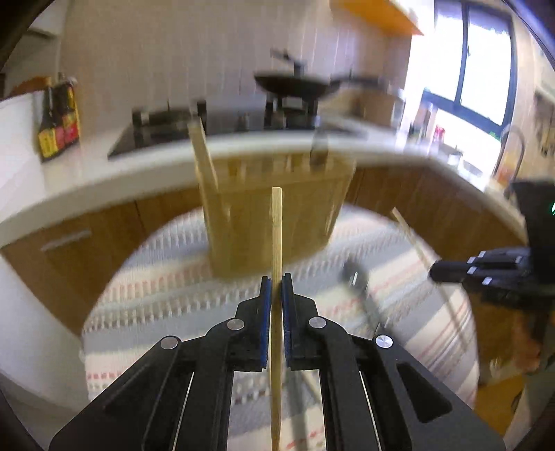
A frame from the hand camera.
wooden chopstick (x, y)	column 276, row 228
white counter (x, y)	column 103, row 173
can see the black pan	yes
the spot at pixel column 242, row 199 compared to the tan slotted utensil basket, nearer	the spot at pixel column 242, row 199
